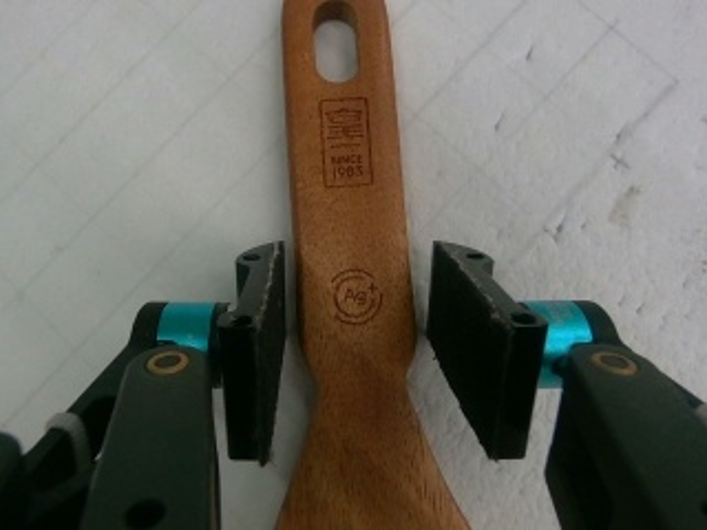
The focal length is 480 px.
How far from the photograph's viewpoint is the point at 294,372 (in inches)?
4.29

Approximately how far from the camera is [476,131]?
117 mm

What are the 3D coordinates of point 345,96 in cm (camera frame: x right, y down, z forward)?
(-0.2, -3.7, 10.7)

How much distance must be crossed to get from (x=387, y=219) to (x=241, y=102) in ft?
0.15

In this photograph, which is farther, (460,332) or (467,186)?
(467,186)

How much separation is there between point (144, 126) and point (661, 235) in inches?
4.91

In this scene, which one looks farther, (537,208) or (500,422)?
(537,208)

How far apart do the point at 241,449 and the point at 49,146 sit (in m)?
0.09

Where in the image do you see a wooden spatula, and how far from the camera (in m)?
[350,232], 0.103 m

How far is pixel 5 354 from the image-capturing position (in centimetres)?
10.5

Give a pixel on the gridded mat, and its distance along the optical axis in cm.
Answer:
(7,133), 11.0 cm

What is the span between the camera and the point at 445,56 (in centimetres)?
11.8

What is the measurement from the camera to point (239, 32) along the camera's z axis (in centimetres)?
11.6

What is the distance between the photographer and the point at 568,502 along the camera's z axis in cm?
6.8

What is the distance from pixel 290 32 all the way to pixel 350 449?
3.70 inches

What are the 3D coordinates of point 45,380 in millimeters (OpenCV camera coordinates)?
(-72, 27, 105)

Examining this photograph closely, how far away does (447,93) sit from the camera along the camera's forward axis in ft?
0.39

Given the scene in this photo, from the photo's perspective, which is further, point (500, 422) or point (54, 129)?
point (54, 129)

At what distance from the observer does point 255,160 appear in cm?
11.3
